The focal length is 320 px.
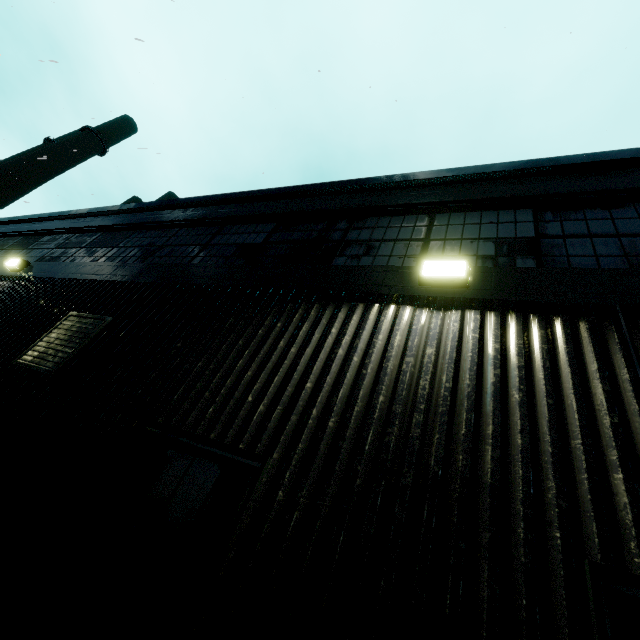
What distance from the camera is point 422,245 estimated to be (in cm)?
417

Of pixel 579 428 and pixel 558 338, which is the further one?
pixel 558 338

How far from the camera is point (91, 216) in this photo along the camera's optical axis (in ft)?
28.5

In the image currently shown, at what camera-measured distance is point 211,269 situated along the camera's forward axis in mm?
4863

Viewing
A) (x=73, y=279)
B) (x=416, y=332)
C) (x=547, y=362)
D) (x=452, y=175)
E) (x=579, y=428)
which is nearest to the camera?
(x=579, y=428)

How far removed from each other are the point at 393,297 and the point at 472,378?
1.20 m

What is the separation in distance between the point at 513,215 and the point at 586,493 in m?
3.41

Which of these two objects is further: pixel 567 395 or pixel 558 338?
pixel 558 338

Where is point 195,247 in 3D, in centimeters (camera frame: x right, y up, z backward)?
(-231, 134, -593)

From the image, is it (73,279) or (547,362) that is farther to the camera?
(73,279)

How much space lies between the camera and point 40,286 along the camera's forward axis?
6133mm

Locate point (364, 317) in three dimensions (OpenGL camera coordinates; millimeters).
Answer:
(459, 26, -3299)

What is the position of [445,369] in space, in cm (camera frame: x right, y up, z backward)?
(103, -41, -263)

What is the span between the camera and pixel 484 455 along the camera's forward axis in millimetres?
2109

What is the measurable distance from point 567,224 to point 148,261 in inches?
257

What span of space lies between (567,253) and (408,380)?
2.38 meters

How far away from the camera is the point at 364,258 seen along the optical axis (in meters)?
4.30

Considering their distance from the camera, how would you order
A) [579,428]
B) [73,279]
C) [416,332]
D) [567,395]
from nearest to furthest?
[579,428], [567,395], [416,332], [73,279]

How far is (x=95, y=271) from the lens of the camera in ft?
19.6

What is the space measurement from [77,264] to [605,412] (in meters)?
8.22

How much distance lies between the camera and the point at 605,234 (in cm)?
346

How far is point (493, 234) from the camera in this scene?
3.95 metres

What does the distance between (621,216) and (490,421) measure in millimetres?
3179
